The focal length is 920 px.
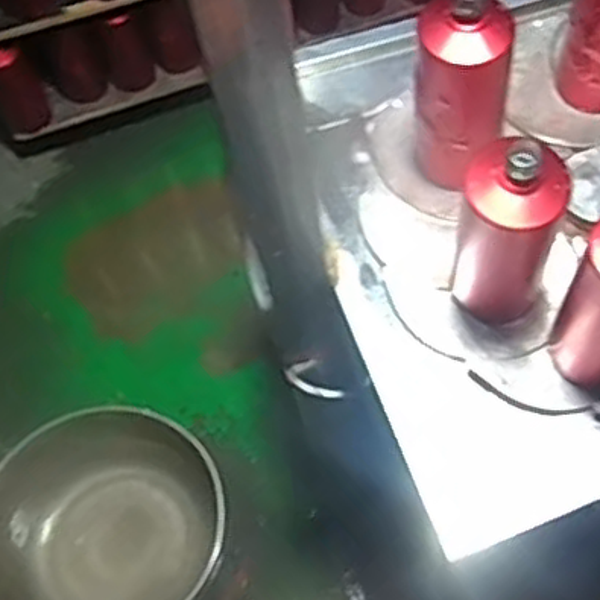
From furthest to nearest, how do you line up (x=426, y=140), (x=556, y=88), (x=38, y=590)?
(x=38, y=590)
(x=556, y=88)
(x=426, y=140)

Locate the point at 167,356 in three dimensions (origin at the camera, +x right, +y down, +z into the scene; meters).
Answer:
(-0.212, 0.093, 1.547)

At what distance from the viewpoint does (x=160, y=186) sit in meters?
1.85

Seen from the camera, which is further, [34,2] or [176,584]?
[34,2]

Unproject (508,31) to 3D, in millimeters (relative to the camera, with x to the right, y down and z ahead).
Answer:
(171, -220, 742)

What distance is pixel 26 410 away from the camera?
1.52 m

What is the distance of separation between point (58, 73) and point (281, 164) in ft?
3.57

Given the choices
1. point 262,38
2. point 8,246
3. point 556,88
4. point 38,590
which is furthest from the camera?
point 8,246

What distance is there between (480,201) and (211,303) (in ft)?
3.26

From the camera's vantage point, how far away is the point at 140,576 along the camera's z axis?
1343mm

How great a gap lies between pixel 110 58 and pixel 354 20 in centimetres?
45.6

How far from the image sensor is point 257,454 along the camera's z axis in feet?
4.83

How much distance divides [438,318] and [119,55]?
40.28 inches

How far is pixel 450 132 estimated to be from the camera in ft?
2.63

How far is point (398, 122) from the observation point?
927 mm

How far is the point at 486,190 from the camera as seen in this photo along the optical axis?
65.8cm

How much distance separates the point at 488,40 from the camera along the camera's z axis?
0.76 meters

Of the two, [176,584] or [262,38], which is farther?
[176,584]

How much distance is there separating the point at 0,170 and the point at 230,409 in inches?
24.62

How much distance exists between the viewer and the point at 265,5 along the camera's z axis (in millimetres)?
544

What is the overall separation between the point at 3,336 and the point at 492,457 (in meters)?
1.07

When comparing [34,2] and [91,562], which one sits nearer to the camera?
[91,562]

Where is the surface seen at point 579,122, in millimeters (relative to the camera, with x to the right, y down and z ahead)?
(280, -179, 897)
